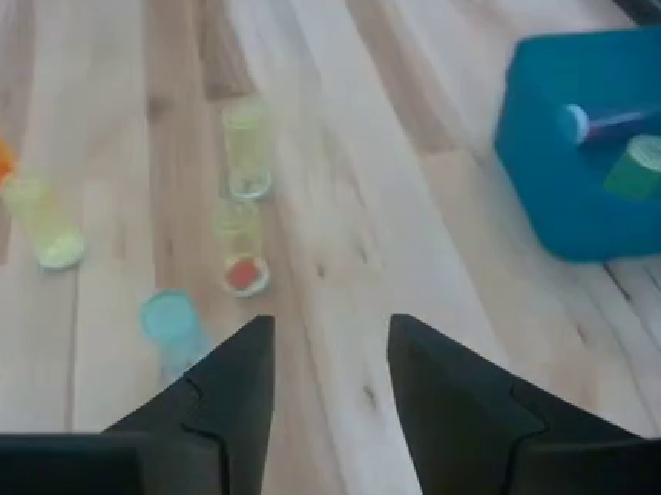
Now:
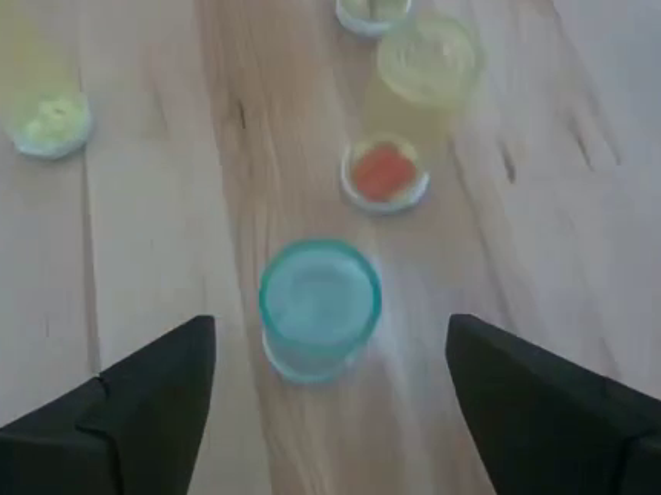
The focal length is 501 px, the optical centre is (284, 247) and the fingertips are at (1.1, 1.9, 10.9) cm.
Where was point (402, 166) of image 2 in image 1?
[253, 270]
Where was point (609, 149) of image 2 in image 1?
[379, 258]
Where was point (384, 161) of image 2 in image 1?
[242, 268]
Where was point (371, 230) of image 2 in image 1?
[236, 308]
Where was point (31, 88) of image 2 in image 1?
[52, 229]
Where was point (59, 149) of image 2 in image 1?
[64, 264]
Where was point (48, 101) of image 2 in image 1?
[61, 237]
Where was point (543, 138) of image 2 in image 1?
[342, 254]
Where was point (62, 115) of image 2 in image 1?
[68, 245]
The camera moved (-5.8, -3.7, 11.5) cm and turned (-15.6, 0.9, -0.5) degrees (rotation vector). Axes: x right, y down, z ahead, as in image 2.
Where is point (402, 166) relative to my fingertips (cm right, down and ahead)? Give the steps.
Match in image 1: (253, 270)
Lens distortion: small
Corrected for the turn = (253, 270) rotated by (15.6, -0.9, 0.5) degrees = (245, 131)
Disparity in x = 245 - 402 = -157 px
Pixels from centre = 245 - 284 = -39 px
Depth = (focal length * move right - pixels from centre * move ahead) / disparity = (501 * (-5.8) - (-39) * 11.5) / (-157) = (-2905.8 - (-448.5)) / (-157) = -2457.3 / (-157) = 15.7 cm
Right of the camera = (x - centre x) * depth / focal length = (402 - 284) * 15.7 / 501 = 3.7 cm
Down from the camera = (y - centre y) * depth / focal length = (166 - 247) * 15.7 / 501 = -2.5 cm
Offset = (right, down, depth) - fingertips = (3.7, -2.5, 15.7) - (1.1, 1.9, 10.9) = (2.6, -4.4, 4.8) cm
Between the fingers? no
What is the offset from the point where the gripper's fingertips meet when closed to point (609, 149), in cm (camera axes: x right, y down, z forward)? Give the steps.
Match in image 1: (379, 258)
Lens distortion: small
Corrected for the turn = (379, 258) rotated by (15.6, -0.9, 0.5) degrees = (374, 120)
Disparity in x = 374 - 609 = -235 px
Pixels from centre = 374 - 284 = 90 px
Depth = (focal length * move right - pixels from centre * move ahead) / disparity = (501 * (-5.8) - 90 * 11.5) / (-235) = (-2905.8 - 1035) / (-235) = -3940.8 / (-235) = 16.8 cm
Right of the camera = (x - centre x) * depth / focal length = (609 - 284) * 16.8 / 501 = 10.9 cm
Down from the camera = (y - centre y) * depth / focal length = (149 - 247) * 16.8 / 501 = -3.3 cm
Offset = (right, down, depth) - fingertips = (10.9, -3.3, 16.8) - (1.1, 1.9, 10.9) = (9.8, -5.2, 5.9) cm
Between the fingers? no
